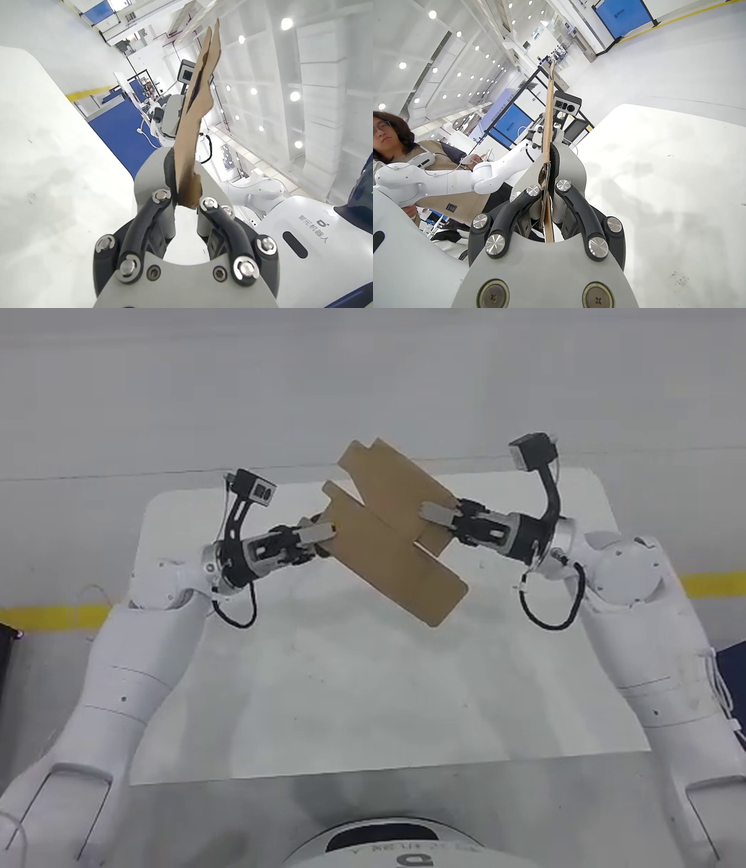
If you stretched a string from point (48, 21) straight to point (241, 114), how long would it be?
About 5.83m
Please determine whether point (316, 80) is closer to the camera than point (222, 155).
Yes
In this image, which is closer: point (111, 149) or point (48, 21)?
Point (111, 149)
